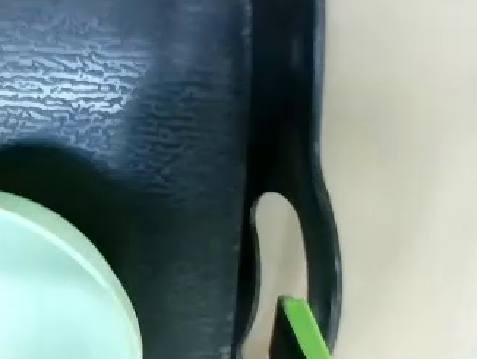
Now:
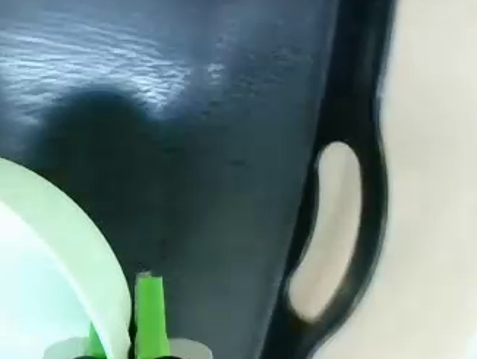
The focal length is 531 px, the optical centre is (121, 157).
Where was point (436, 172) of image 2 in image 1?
[402, 202]
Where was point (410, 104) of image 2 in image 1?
[360, 130]
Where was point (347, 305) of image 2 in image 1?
out of view
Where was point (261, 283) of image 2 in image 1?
[208, 352]
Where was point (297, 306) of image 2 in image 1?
out of view
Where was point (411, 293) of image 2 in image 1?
[387, 336]
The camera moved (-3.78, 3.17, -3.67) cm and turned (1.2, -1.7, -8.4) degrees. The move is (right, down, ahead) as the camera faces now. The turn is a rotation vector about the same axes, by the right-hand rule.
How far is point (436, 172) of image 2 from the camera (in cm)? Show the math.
In image 1: (402, 202)
Lens distortion: too large to triangulate
Estimated depth ≈ 22.5 cm
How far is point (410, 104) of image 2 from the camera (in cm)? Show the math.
In image 1: (360, 130)
Lens distortion: too large to triangulate
Estimated depth ≈ 21.9 cm
